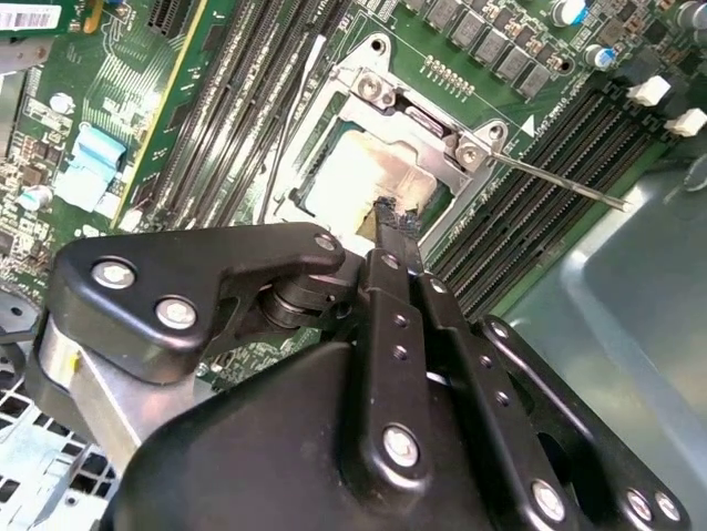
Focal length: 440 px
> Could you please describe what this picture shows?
A black robotic hand is reaching toward the processor socket on a green computer circuit board.
> Which has the lower depth value, the surface at (140, 316) or the cpu at (355, 173)?
the surface at (140, 316)
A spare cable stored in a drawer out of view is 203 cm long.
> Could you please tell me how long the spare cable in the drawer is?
The spare cable is 203 cm long.
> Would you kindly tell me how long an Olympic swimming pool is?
An Olympic swimming pool is 50 metres long.
> Is the distance from the camera to the surface at (412, 428) smaller than the distance from the camera to the surface at (259, 123)? Write 1 for yes and 0 for no.
1
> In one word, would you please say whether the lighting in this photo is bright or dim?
Bright
> How far apart are the surface at (368, 189) and the surface at (259, 123) in real space, point to point?
1.9 in
> Calculate the distance from the cpu at (355, 173) to the thin lever at (559, 182).
3.2 in
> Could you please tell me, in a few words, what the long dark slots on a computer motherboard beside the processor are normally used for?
Holding memory modules
